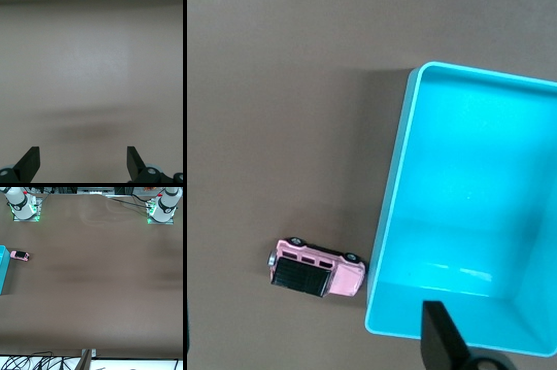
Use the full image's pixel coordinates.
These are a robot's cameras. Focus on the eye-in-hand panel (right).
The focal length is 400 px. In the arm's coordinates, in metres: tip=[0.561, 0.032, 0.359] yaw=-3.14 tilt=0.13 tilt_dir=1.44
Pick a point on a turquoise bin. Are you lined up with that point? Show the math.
Turquoise bin: at (390, 213)
Spot straight below the gripper: (328, 139)
Offset right in the image ≈ 0.068 m
Offset up in the image ≈ -0.058 m
Image right, in the arm's axes = (cos(yaw), sin(yaw)) = (cos(-3.14), sin(-3.14)) = (-1.000, -0.002)
Image up, in the arm's axes = (-sin(yaw), cos(yaw)) = (0.002, -1.000)
Move = offset right × image right + offset up × image up = 0.068 × (-1.000, -0.002) + (-0.058) × (0.002, -1.000) = (-0.068, 0.058) m
New position = tip + move = (0.561, 0.032) + (-0.068, 0.058) = (0.493, 0.090) m
Length of the move = √((-0.068)² + 0.058²) = 0.089 m
Lined up (within 0.02 m)? 0.089 ≥ 0.02, so no
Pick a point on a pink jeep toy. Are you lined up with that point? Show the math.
Pink jeep toy: at (317, 269)
Spot straight below the gripper: (328, 139)
Offset right in the image ≈ -0.015 m
Offset up in the image ≈ -0.165 m
Image right, in the arm's axes = (cos(yaw), sin(yaw)) = (cos(-3.14), sin(-3.14)) = (-1.000, -0.002)
Image up, in the arm's axes = (-sin(yaw), cos(yaw)) = (0.002, -1.000)
Move = offset right × image right + offset up × image up = -0.015 × (-1.000, -0.002) + (-0.165) × (0.002, -1.000) = (0.015, 0.165) m
New position = tip + move = (0.561, 0.032) + (0.015, 0.165) = (0.576, 0.197) m
Length of the move = √(0.015² + 0.165²) = 0.166 m
Lined up (within 0.02 m)? 0.166 ≥ 0.02, so no
